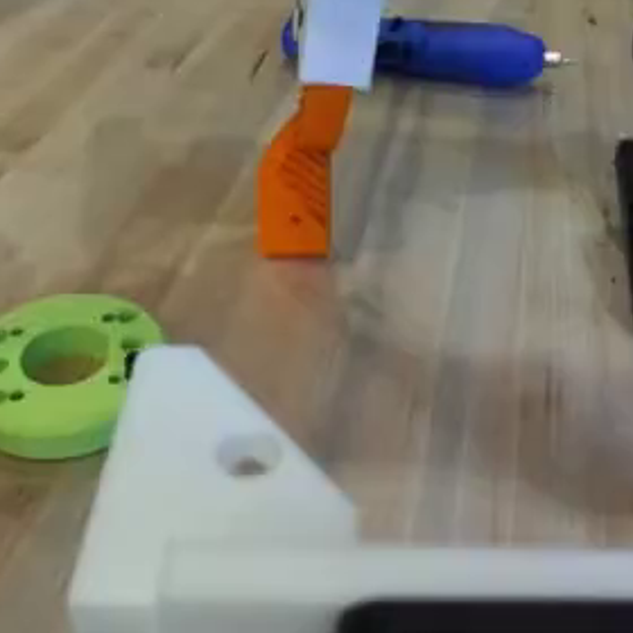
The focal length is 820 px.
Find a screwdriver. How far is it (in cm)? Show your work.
Location: (484, 55)
Endpoints: (468, 82), (477, 24)
Apparent span = √((477 − 468)² + (82 − 24)²) = 59 px
Real span ≈ 4.5 cm
Distance from the camera = focal length × real span ÷ apparent span = 820 × 4.5 ÷ 59 = 62.5 cm
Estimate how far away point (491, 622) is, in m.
0.11
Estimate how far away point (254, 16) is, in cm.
73.9
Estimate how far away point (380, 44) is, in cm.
63.9
